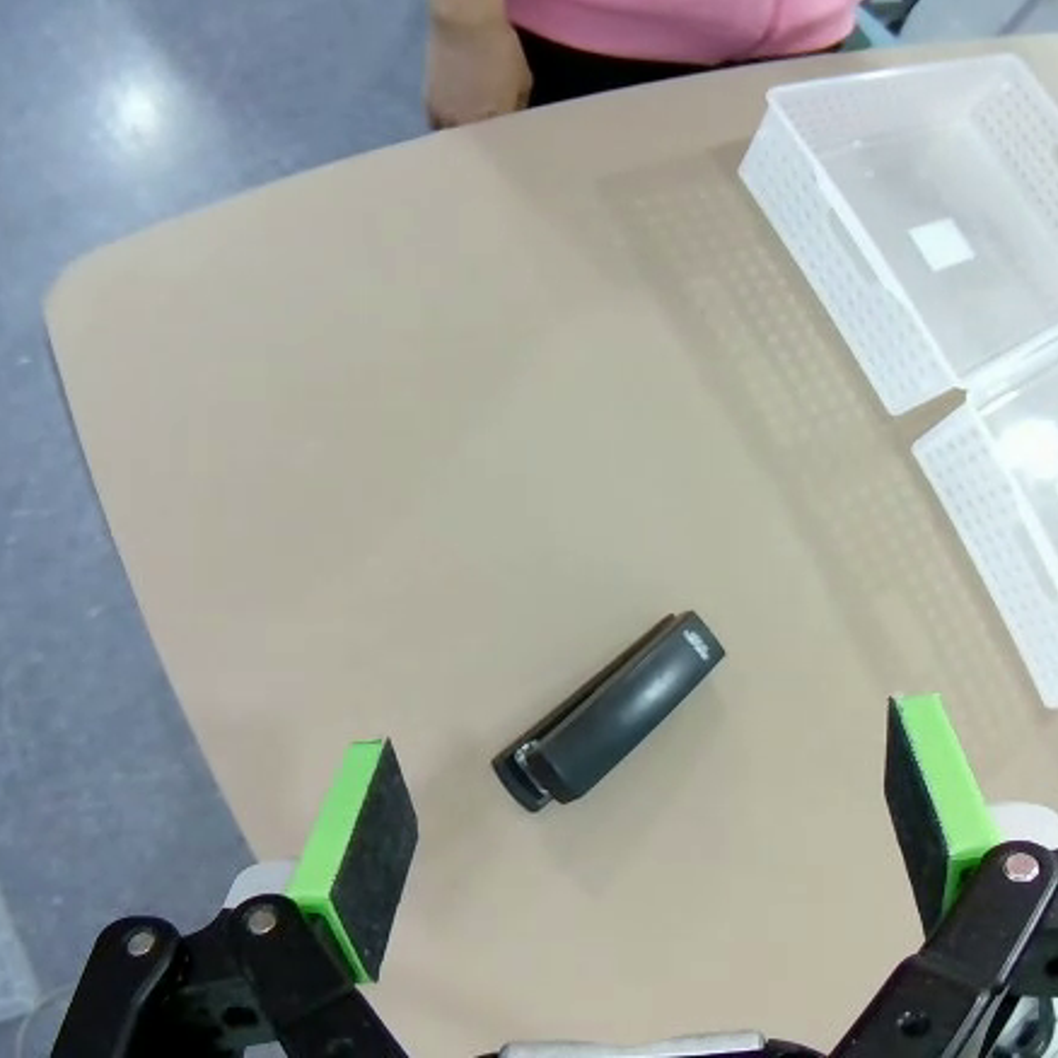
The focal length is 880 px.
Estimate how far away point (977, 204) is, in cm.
61.5
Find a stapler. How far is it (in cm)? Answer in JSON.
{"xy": [609, 706], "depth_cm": 37.9}
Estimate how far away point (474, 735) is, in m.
0.41
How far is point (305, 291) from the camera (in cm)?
45.1
